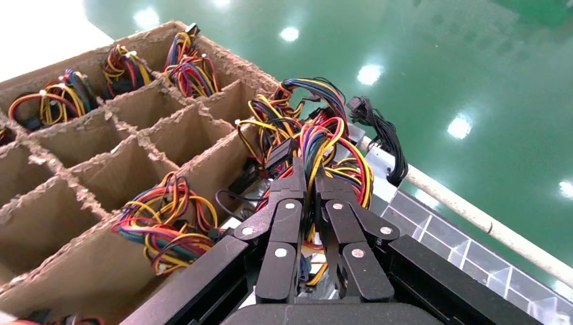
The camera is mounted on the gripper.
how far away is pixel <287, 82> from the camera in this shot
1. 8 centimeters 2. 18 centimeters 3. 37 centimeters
3.
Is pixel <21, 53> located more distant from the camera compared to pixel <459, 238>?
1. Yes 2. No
1.
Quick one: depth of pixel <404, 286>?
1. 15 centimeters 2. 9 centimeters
2.
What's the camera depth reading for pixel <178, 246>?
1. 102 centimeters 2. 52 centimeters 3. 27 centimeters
3.
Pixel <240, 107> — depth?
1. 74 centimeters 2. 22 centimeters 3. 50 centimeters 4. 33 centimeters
3.
